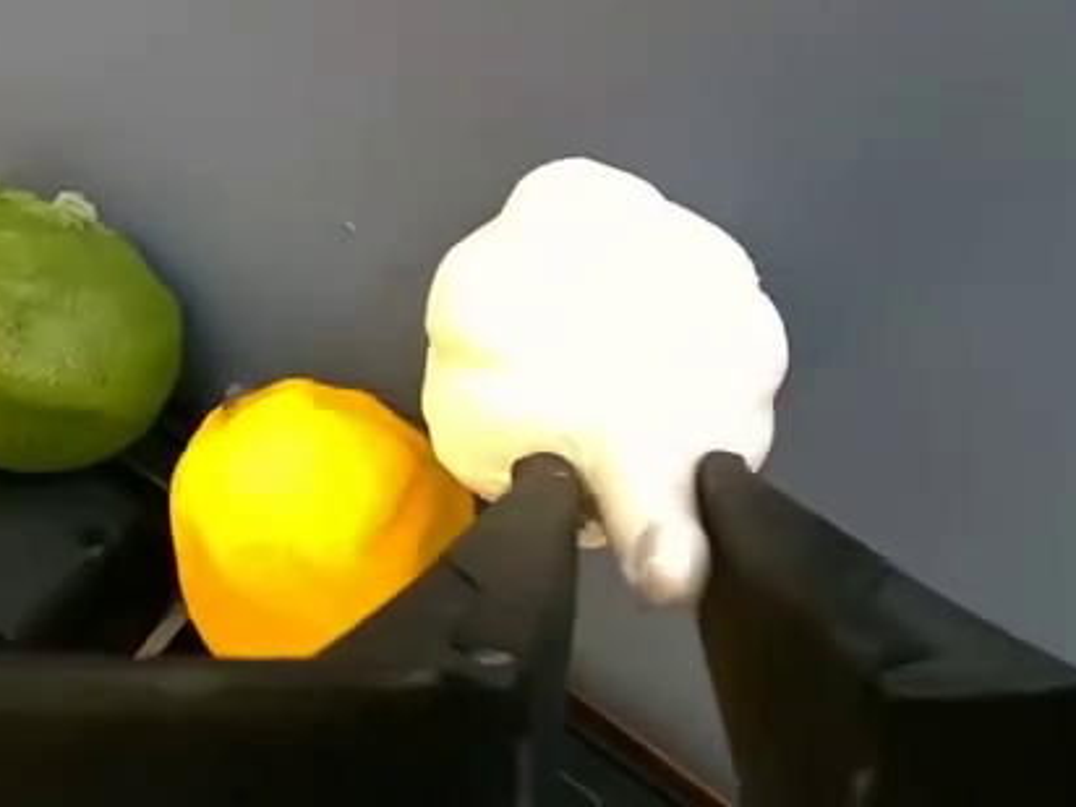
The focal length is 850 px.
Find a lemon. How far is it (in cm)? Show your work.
Pixel: (309, 510)
Edge pixels: (183, 596), (409, 422)
Size in the image = sqrt((409 - 183)^2 + (596 - 422)^2) = 285 px
True size: about 4.8 cm
Depth = focal length * true size / size in the image = 850 * 4.8 / 285 = 14.3 cm
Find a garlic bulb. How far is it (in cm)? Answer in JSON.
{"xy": [599, 351], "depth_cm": 12.1}
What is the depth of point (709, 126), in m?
0.14
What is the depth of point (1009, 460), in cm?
15.3
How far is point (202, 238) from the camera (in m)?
0.17
